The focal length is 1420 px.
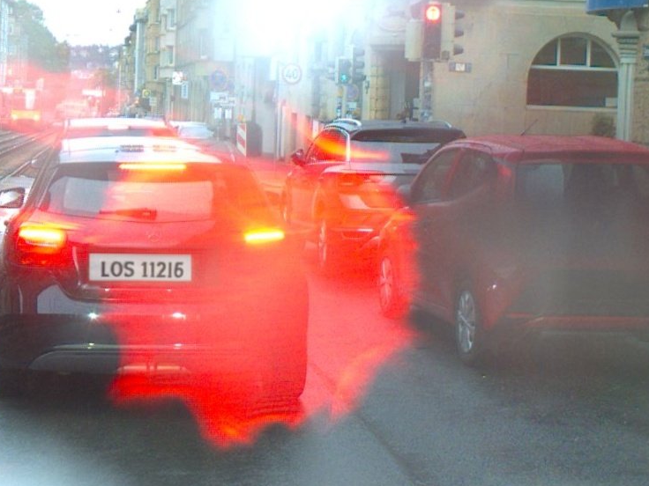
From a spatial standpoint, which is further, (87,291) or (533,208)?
(533,208)

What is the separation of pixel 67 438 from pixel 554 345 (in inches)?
134

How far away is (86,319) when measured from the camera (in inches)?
299

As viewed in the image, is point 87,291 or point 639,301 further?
point 639,301

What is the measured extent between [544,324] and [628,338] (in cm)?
53

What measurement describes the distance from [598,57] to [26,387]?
32.8 meters

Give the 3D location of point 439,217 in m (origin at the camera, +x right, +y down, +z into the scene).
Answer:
(0.82, -0.19, 10.51)

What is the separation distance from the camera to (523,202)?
9.43 meters

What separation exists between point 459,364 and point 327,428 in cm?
230

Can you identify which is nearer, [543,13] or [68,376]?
[68,376]

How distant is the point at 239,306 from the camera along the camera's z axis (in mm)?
7580

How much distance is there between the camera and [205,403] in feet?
25.1

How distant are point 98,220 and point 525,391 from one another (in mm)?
2994

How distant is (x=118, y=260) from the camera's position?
24.5 feet

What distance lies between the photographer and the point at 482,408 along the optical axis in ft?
26.7

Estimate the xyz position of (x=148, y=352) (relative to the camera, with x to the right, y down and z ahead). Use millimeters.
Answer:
(-924, 554, 7501)

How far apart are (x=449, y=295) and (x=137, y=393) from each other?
3321mm

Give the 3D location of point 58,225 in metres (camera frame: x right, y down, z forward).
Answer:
(-1.41, -0.08, 7.48)

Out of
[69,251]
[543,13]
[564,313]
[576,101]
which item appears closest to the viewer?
[69,251]

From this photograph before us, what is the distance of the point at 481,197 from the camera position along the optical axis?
9.71 meters

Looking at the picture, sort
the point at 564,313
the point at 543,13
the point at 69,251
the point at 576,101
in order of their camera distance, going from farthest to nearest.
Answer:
the point at 576,101 > the point at 543,13 > the point at 564,313 > the point at 69,251

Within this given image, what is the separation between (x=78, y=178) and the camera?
7.51 metres

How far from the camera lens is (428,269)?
35.1ft
